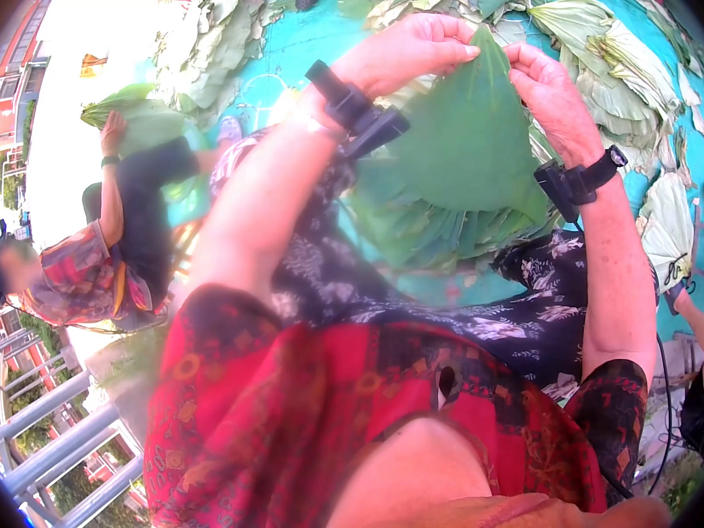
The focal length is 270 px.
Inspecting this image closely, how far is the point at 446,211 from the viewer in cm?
60.2

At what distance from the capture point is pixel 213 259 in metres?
0.238

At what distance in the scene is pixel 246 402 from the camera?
12.6 cm

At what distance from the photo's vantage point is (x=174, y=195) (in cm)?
93.3

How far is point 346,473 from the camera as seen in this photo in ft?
0.429

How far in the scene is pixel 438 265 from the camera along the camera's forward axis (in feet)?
2.210

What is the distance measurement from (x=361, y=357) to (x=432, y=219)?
481 mm

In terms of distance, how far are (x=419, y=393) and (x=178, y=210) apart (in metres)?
1.170

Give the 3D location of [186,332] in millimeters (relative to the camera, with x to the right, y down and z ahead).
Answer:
(-131, 54, 181)

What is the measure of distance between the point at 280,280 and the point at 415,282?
46.1 centimetres

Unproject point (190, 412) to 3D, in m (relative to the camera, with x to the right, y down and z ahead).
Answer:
(-0.104, 0.096, 0.133)

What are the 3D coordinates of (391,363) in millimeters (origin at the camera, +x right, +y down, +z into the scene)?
(33, 84, 216)

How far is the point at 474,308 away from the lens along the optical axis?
1.240 ft

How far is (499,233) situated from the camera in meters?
0.574

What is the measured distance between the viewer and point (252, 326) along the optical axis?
20.2 cm
